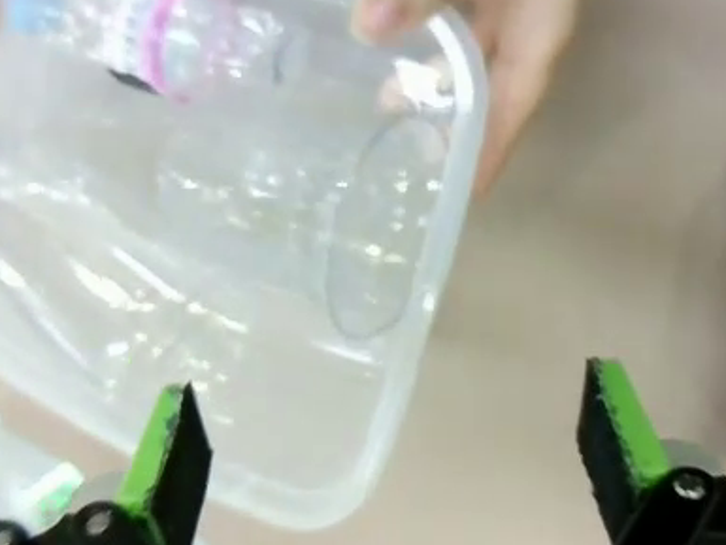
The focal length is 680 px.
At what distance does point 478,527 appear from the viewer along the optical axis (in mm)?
476

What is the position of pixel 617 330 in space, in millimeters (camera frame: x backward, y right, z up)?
(-408, 159, -38)

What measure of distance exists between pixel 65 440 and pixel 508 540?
1.428ft

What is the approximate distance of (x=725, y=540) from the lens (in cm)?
8.6

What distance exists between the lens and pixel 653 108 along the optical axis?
0.369 m

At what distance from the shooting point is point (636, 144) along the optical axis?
0.378 m

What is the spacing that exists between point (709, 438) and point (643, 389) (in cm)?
5.9

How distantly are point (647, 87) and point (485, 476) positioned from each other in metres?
0.281

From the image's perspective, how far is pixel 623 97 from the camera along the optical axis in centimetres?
37.4

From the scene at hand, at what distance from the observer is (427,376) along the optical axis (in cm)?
46.4

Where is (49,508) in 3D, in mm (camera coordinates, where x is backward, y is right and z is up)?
(-800, -409, -314)

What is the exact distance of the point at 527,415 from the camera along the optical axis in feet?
1.455

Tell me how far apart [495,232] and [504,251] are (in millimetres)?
13

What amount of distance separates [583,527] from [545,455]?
6.4 cm

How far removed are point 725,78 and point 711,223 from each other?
3.41 inches

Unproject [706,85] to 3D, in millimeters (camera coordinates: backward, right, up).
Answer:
(-354, 200, 106)

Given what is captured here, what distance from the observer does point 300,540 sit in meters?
0.543

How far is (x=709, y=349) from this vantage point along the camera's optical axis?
388 mm
